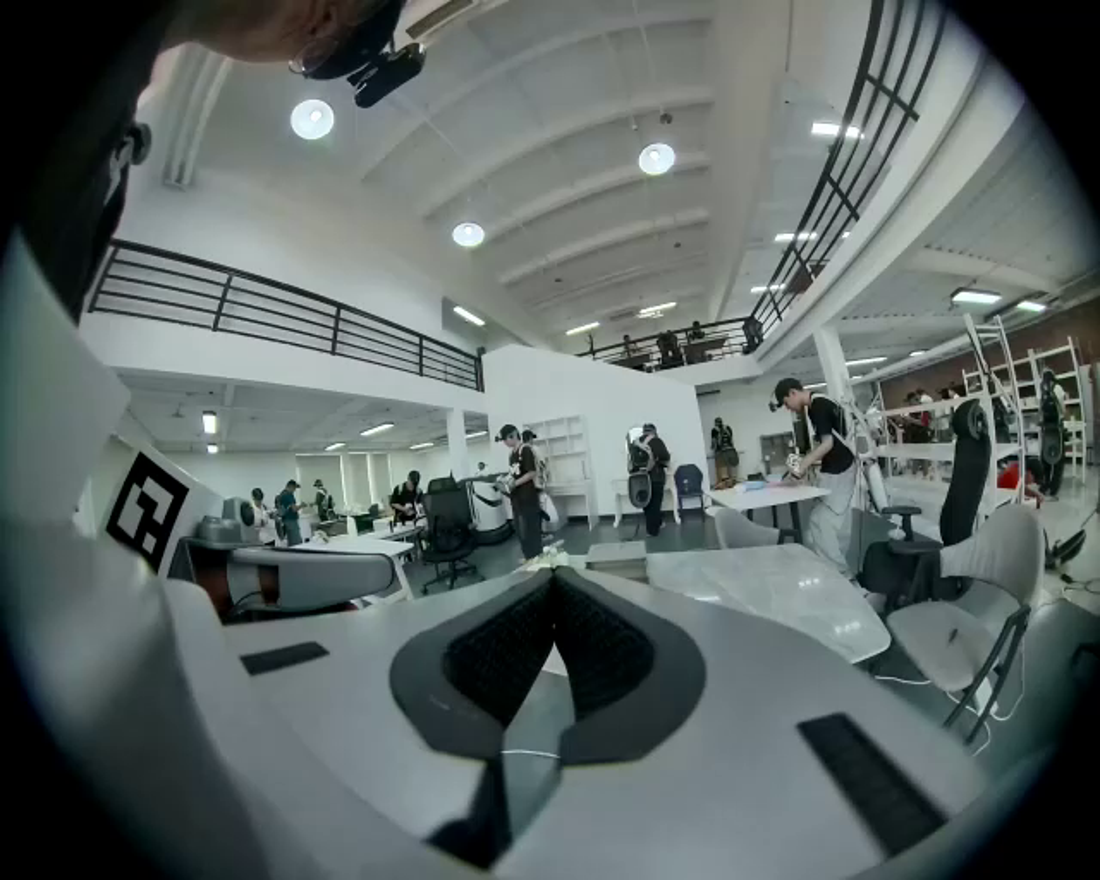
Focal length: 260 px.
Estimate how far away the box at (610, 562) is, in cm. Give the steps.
Physical span: about 23.2 cm
Opposite edges: (586, 562), (647, 562)
Apparent span = 647 - 586 = 61 px
Depth = focal length * physical span / apparent span = 260 * 23.2 / 61 = 98.9 cm
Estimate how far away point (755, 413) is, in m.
5.177
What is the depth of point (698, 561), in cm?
86.9
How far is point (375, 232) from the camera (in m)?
3.296
